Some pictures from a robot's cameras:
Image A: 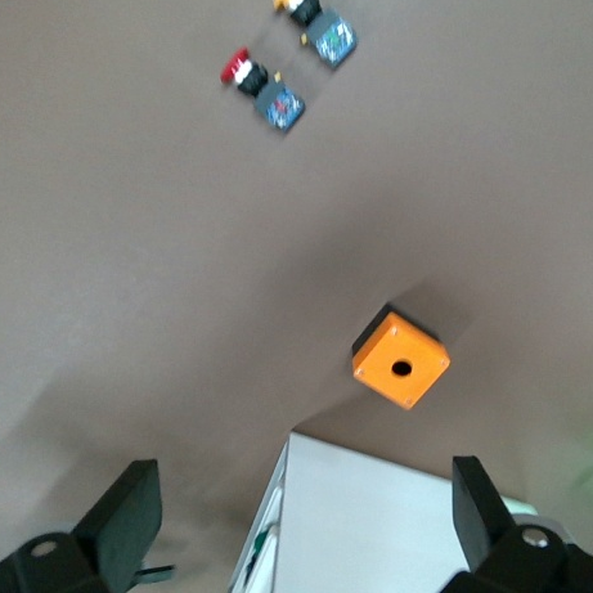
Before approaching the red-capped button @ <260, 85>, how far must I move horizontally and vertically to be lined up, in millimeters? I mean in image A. left by 59 mm; up by 211 mm
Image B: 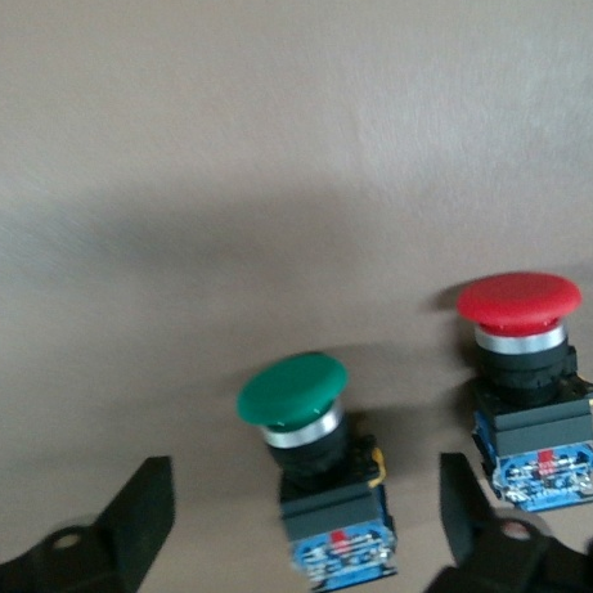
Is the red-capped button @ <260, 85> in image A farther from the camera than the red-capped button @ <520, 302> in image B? yep
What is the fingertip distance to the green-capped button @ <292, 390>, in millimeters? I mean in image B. 26 mm
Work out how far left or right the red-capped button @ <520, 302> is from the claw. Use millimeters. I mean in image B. right by 68 mm
